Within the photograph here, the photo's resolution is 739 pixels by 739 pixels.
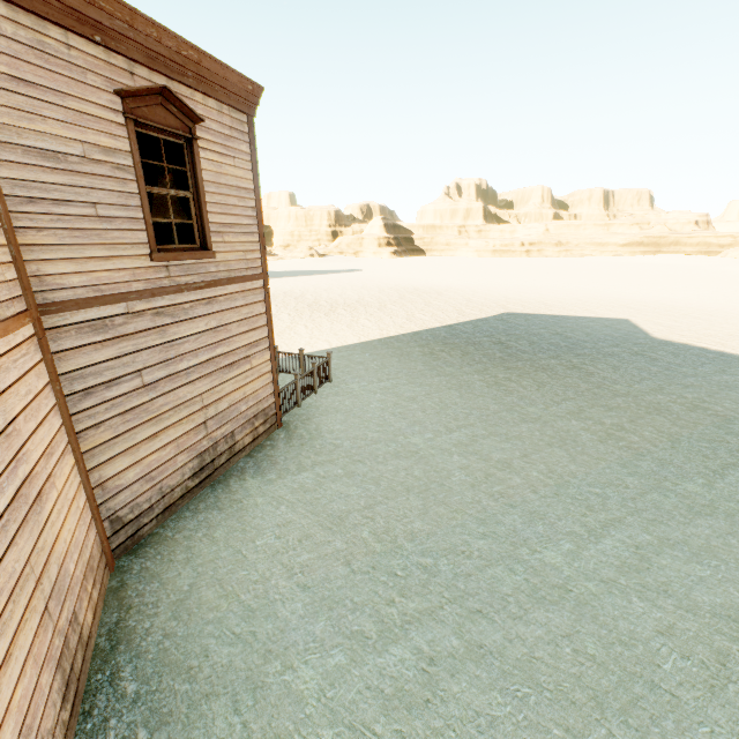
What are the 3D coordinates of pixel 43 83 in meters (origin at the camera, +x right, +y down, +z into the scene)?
(-3.50, -3.06, 3.96)

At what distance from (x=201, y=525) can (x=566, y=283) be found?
4099cm

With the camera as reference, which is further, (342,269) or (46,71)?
(342,269)

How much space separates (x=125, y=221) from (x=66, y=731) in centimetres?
554

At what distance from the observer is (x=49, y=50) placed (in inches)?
156

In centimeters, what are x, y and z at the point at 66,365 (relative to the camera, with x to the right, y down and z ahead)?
(-367, -5, 447)

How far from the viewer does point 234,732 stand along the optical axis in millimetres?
3500

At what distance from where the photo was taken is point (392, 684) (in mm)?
3877

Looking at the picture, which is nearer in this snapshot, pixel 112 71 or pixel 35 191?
pixel 35 191

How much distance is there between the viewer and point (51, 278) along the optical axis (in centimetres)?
422

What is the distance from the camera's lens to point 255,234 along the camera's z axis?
753cm

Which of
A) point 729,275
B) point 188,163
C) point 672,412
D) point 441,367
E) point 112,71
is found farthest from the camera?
point 729,275

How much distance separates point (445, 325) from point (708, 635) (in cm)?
1658

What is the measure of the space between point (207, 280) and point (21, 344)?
3.12 m

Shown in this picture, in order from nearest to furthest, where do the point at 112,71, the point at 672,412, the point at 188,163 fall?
the point at 112,71
the point at 188,163
the point at 672,412

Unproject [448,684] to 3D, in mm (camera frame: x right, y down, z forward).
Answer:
(829, 3300, 3875)

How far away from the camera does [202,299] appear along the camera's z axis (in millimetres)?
6387

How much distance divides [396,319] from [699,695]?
1885 centimetres

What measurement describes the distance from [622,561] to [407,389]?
6939 millimetres

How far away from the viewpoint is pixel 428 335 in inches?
703

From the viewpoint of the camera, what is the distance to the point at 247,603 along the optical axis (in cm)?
475

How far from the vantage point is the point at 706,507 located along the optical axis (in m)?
6.39

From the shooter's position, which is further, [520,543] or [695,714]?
[520,543]
